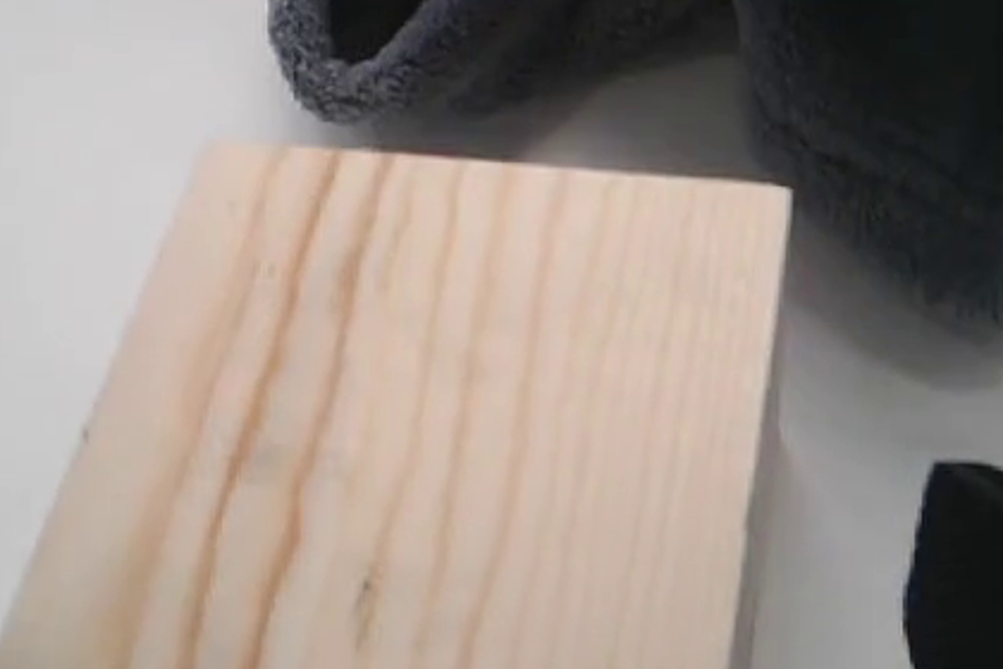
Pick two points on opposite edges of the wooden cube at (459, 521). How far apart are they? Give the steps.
True size ≈ 7.7 cm
Opposite edges: (71, 468), (743, 560)
Size in the image = √((743 - 71)² + (560 - 468)²) = 678 px
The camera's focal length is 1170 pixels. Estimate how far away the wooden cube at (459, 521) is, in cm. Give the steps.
Depth = focal length · true size / size in the image = 1170 · 7.7 / 678 = 13.3 cm
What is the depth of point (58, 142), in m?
0.29
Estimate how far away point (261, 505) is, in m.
0.13
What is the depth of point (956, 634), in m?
0.11
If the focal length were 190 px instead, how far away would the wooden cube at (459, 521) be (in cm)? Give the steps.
Depth = focal length · true size / size in the image = 190 · 7.7 / 678 = 2.2 cm
